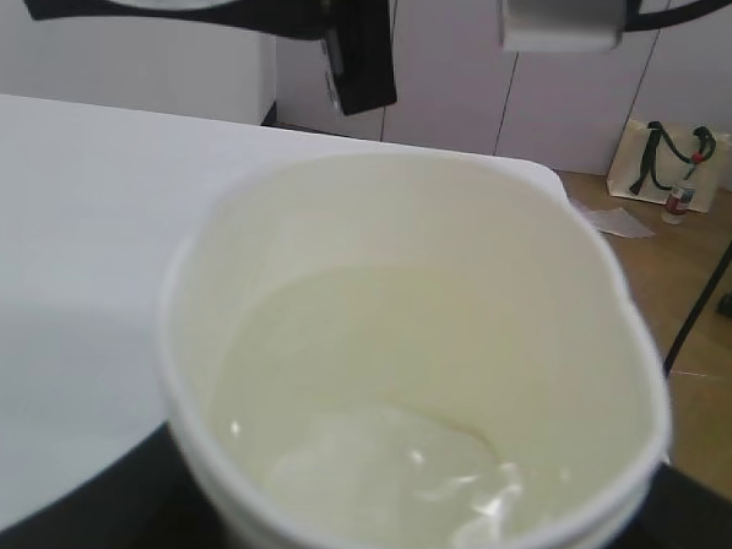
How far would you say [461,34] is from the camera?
189.4cm

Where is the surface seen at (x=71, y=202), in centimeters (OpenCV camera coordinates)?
(-18.3, -4.5, 37.9)

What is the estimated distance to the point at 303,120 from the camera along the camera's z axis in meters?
2.076

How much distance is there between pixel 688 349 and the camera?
1.434 m

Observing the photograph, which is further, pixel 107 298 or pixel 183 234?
pixel 183 234

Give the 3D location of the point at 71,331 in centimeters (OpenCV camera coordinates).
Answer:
(-13.9, 2.7, 28.9)

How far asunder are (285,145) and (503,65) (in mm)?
1658

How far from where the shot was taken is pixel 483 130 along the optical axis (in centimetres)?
208.1

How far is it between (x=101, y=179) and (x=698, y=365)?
1.383 meters

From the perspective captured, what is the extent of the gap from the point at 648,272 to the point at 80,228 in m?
1.686

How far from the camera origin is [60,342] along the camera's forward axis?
0.283m

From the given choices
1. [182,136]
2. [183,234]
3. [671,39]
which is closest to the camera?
[183,234]

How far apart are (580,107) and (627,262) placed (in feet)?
1.972

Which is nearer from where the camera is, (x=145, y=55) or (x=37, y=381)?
(x=37, y=381)

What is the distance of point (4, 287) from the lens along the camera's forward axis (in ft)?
1.019

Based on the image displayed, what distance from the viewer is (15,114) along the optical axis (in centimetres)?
47.1

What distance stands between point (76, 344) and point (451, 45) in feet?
6.070

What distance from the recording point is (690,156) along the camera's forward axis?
2039 millimetres

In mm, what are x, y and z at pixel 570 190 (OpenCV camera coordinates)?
(716, -294, 2100)

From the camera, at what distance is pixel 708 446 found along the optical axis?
1.196 meters

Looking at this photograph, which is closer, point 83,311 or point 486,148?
point 83,311

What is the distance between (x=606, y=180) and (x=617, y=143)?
14.7 cm

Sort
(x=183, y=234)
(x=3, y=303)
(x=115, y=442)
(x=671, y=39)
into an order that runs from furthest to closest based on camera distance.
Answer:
1. (x=671, y=39)
2. (x=183, y=234)
3. (x=3, y=303)
4. (x=115, y=442)
